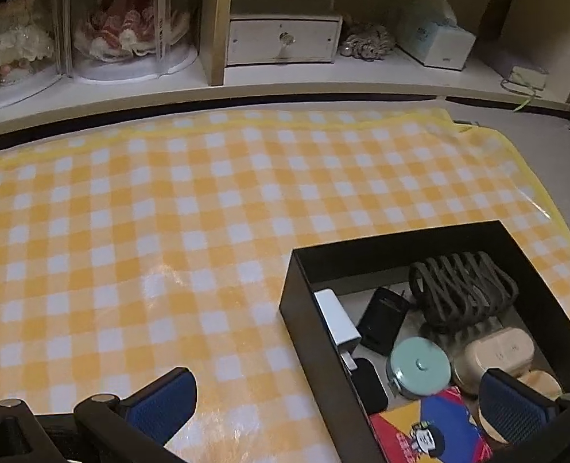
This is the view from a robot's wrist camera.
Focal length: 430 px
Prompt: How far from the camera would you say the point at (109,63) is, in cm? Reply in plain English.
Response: About 51.3 centimeters from the camera.

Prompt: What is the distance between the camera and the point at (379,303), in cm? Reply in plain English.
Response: That's 31.6 centimeters.

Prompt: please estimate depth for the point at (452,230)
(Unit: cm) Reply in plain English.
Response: Around 32.7 centimeters.

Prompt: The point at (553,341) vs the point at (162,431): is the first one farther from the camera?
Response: yes

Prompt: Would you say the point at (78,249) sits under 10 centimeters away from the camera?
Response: no

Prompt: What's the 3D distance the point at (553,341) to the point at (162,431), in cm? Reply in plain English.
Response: Roughly 31.0 centimeters.

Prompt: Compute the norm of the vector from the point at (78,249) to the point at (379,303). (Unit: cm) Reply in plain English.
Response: roughly 24.7 centimeters

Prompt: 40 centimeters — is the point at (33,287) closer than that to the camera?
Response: yes

